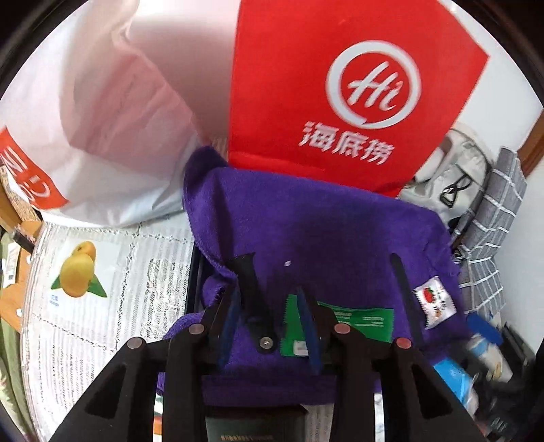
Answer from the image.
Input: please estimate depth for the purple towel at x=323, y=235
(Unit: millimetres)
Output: Close to 224 millimetres.
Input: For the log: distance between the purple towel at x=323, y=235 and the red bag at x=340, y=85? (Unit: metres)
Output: 0.15 metres
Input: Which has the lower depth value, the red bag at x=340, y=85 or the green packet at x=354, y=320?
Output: The red bag is the nearer one.
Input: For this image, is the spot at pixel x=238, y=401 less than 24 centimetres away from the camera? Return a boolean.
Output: True
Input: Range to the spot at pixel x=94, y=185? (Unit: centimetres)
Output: The depth is 11 centimetres.
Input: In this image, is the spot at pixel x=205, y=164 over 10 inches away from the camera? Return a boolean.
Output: False
